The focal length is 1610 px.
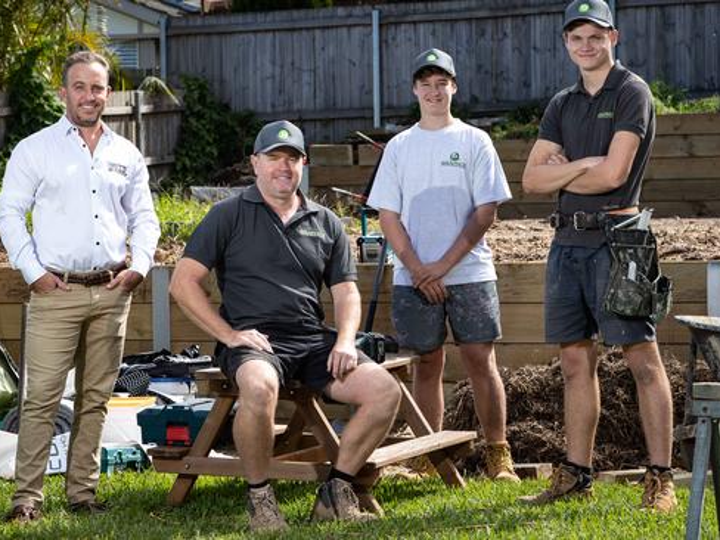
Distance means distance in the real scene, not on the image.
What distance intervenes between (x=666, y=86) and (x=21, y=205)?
12.6 m

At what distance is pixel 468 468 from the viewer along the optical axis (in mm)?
7868

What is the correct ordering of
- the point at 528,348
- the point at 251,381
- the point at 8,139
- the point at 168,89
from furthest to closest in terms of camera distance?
1. the point at 168,89
2. the point at 8,139
3. the point at 528,348
4. the point at 251,381

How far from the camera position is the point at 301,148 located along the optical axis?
6644mm

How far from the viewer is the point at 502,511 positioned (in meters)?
6.42

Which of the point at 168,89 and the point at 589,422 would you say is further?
the point at 168,89

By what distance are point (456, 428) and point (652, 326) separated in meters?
2.21

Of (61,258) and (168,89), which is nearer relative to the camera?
(61,258)

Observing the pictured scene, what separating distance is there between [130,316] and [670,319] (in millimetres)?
3351

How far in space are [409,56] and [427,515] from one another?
46.6 ft

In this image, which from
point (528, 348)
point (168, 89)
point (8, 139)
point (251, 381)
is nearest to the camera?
point (251, 381)

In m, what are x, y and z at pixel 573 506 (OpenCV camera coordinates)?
(0.85, 0.94, 6.41)

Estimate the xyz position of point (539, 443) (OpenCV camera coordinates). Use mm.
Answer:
(886, 856, 7959)

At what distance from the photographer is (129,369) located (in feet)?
29.2

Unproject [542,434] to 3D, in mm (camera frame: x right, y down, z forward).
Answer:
(904, 816, 7990)

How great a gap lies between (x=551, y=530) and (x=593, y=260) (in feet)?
3.70

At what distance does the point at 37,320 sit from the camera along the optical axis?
6673mm

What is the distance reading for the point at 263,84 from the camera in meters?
21.1

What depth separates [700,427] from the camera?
467cm

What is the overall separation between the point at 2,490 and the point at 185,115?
44.3 feet

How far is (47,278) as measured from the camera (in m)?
6.56

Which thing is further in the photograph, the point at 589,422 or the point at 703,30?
the point at 703,30

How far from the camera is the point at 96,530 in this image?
6279 millimetres
